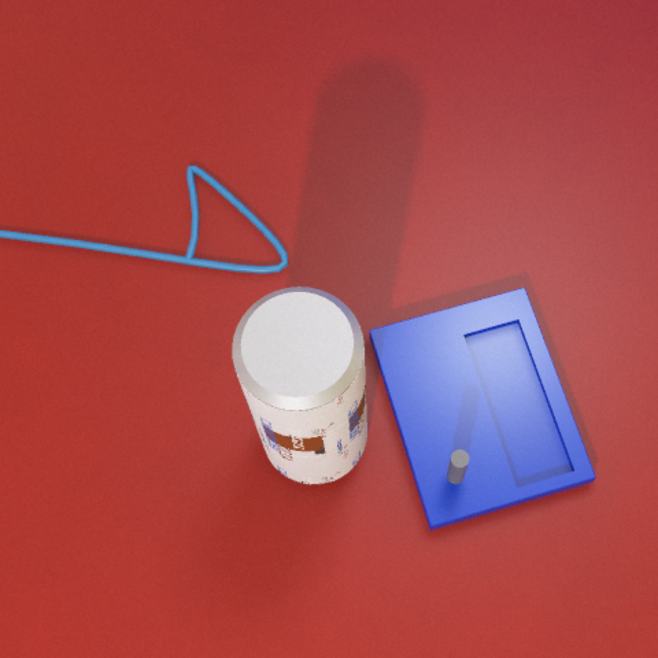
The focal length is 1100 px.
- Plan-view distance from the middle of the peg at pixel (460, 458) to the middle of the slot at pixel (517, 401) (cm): 5
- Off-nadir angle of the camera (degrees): 22
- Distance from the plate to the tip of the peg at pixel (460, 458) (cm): 3
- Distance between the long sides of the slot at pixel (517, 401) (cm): 3
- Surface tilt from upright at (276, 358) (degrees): 90
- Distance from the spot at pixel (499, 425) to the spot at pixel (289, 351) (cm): 16
